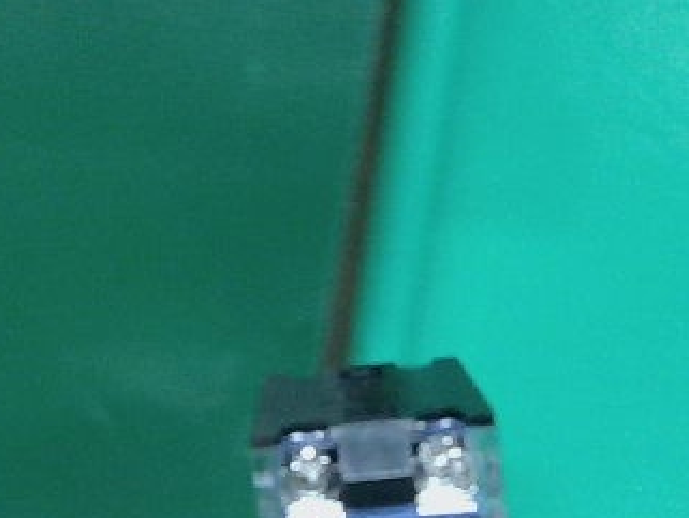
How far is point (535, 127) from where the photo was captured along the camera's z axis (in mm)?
235

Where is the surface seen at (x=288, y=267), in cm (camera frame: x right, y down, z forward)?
(-1.3, 0.2, 22.8)

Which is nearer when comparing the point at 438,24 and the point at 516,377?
the point at 438,24

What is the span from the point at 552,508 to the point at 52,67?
0.16 meters

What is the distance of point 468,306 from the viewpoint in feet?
0.79

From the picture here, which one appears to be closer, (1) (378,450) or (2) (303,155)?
(1) (378,450)

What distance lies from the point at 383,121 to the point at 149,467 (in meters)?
0.10

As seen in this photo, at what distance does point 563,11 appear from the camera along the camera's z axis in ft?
0.76

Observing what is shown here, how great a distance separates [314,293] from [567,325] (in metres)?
0.06

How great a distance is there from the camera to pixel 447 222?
0.23 m

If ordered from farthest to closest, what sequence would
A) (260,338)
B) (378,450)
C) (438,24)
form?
(260,338), (438,24), (378,450)

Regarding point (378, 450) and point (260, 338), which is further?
point (260, 338)

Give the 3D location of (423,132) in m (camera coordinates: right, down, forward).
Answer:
(0.017, -0.026, 0.212)

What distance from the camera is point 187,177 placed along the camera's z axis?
218 mm

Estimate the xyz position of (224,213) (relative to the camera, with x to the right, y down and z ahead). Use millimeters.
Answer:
(-27, -10, 222)

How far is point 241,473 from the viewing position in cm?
23.2

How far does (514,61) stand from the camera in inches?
9.10

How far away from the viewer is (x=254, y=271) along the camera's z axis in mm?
226

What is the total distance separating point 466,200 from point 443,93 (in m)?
0.03

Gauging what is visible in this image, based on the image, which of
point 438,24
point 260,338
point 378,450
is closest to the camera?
point 378,450

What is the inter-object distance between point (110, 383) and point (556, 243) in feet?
0.36

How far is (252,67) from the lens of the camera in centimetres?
21.8

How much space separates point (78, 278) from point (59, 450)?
0.04 metres
